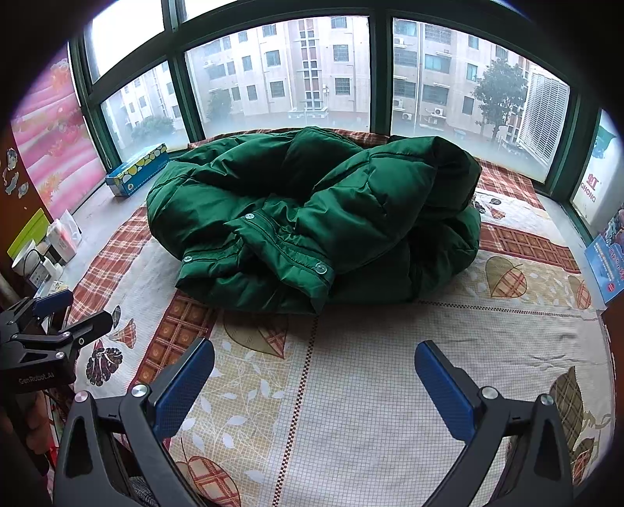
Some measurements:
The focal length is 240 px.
So how far away from us is the surface at column 425, row 271 in this picture? Round it. Spell it out.
Twenty-three centimetres
whether the surface at column 121, row 356 is farther from the viewer than the patterned bedspread @ column 390, row 390
Write 1 for yes and 0 for no.
1
Find the distance between the surface at column 465, row 289 and the camera. Round it. Spell it out.
Twenty-six centimetres
From the camera, how far is the surface at column 256, row 350? Round it. Spell it out.
Twenty-four centimetres
Say the depth of the surface at column 388, row 304. Round it. Spell it out.
Twenty-six centimetres
